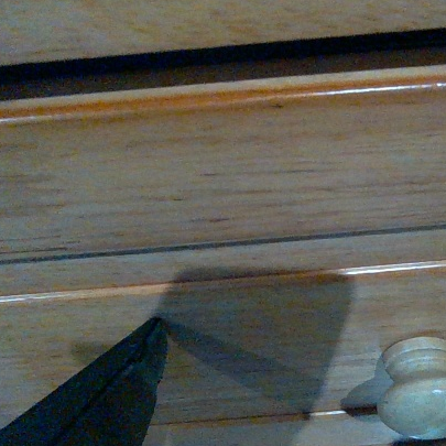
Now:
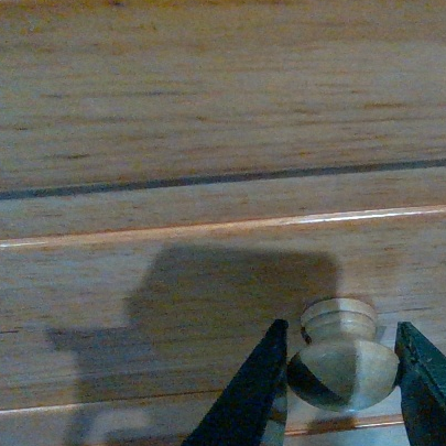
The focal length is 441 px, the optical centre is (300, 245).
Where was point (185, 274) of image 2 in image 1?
[285, 314]
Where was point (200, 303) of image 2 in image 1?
[294, 338]
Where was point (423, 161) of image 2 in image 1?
out of view
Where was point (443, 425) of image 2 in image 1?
on the gripper
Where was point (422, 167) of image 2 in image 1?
out of view
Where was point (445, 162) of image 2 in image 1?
out of view
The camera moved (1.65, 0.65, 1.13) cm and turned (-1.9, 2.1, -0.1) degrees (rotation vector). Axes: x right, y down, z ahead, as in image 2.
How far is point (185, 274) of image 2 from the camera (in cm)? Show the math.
In image 1: (285, 314)
Lens distortion: small
Corrected for the turn = (285, 314) rotated by (1.9, -2.1, 0.1) degrees = (269, 299)
Shift in x = 269 − 185 = 84 px
Pixels from centre = 269 − 300 = -31 px
Depth = (focal length × move right − pixels from centre × move ahead) ÷ shift = (441 × 1.65 − (-31) × 1.13) ÷ 84 = (727.65 − (-35.03)) ÷ 84 = 762.68 ÷ 84 = 9.1 cm
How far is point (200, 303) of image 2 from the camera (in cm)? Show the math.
In image 1: (294, 338)
Lens distortion: small
Corrected for the turn = (294, 338) rotated by (1.9, -2.1, 0.1) degrees = (278, 323)
Shift in x = 278 − 200 = 78 px
Pixels from centre = 278 − 300 = -22 px
Depth = (focal length × move right − pixels from centre × move ahead) ÷ shift = (441 × 1.65 − (-22) × 1.13) ÷ 78 = (727.65 − (-24.86)) ÷ 78 = 752.51 ÷ 78 = 9.6 cm
